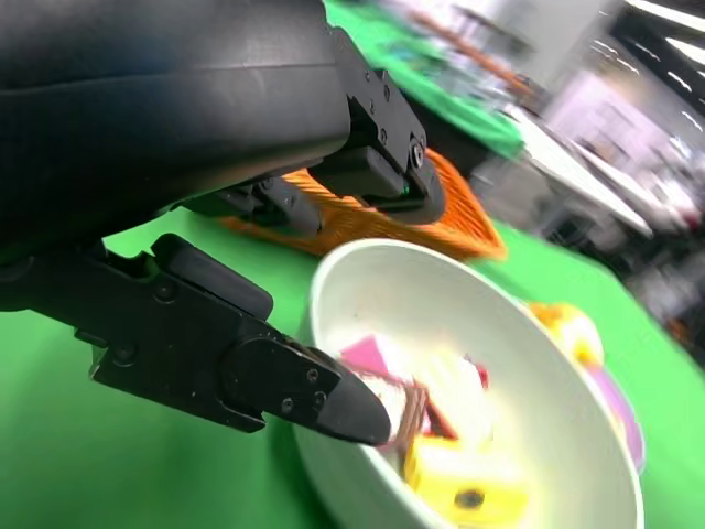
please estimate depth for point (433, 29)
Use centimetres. about 120.3 centimetres
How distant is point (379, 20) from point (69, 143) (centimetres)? about 145.8 centimetres
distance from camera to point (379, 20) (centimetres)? about 130.4 centimetres
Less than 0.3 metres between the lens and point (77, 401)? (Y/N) Y
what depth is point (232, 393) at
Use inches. about 3.1 inches
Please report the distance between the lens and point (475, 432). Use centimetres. about 27.6 centimetres
